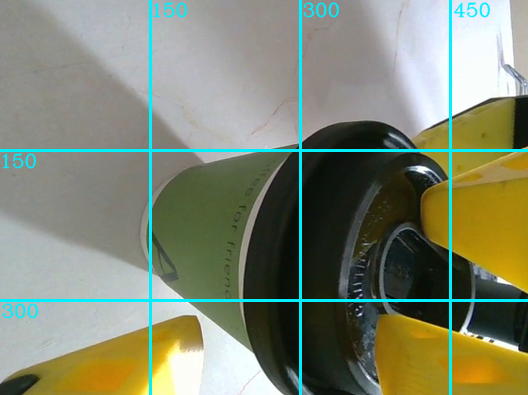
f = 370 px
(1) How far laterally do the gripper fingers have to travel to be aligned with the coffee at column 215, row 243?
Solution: left 22 mm
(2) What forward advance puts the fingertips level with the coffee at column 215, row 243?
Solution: 29 mm
